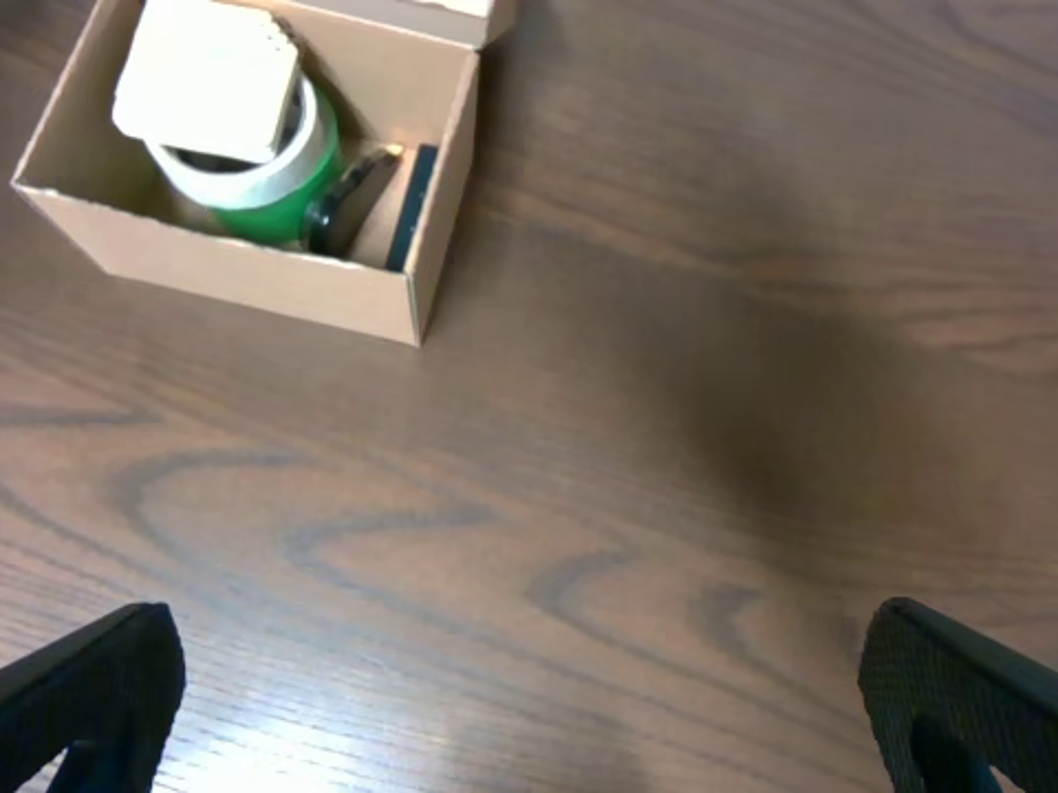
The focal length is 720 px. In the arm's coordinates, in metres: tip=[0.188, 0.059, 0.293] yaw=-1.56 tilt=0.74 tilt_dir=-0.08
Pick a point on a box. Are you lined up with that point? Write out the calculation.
Box: at (395, 58)
Spot straight below the gripper: (471, 629)
Offset right in the picture ≈ -0.051 m
Offset up in the picture ≈ 0.294 m
Picture right, in the arm's axes = (cos(yaw), sin(yaw)) = (cos(-1.56), sin(-1.56)) = (0.011, -1.000)
Picture up, in the arm's axes = (-sin(yaw), cos(yaw)) = (1.000, 0.011)
Move = offset right × picture right + offset up × picture up = -0.051 × (0.011, -1.000) + 0.294 × (1.000, 0.011) = (0.293, 0.054) m
New position = tip + move = (0.188, 0.059) + (0.293, 0.054) = (0.481, 0.113) m
Length of the move = √(0.293² + 0.054²) = 0.298 m
Lined up (within 0.02 m)? 0.298 ≥ 0.02, so no
